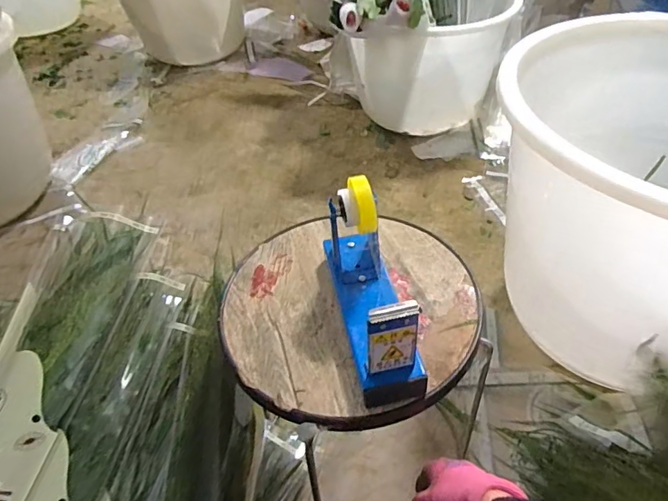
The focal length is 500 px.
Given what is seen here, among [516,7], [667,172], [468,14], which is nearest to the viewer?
[667,172]

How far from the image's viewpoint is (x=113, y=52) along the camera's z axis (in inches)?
93.35

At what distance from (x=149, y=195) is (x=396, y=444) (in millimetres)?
1028

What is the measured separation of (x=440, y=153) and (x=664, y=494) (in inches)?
42.71

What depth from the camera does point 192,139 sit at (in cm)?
173.2

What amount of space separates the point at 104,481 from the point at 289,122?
1428 mm

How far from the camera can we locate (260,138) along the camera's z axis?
1707 mm

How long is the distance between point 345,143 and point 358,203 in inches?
48.21

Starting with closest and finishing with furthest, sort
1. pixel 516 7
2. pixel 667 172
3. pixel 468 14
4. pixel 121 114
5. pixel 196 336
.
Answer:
pixel 196 336, pixel 667 172, pixel 516 7, pixel 468 14, pixel 121 114

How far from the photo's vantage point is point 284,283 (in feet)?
1.92

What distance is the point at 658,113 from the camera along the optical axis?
99.8 cm

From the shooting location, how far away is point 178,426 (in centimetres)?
61.3

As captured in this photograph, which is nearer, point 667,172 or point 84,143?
point 667,172

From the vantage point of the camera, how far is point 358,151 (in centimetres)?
161.7

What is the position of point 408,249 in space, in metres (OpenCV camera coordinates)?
(0.092, -0.001, 0.610)

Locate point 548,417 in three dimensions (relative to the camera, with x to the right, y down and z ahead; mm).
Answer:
(401, 312, 899)

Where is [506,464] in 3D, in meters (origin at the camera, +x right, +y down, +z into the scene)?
(0.304, 0.378, 0.855)

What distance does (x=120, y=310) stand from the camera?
0.62 meters

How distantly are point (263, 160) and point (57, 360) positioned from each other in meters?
1.10

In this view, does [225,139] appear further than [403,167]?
Yes

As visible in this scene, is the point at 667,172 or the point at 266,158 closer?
the point at 667,172

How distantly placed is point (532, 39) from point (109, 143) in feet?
4.72

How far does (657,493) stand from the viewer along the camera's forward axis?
72.2 centimetres
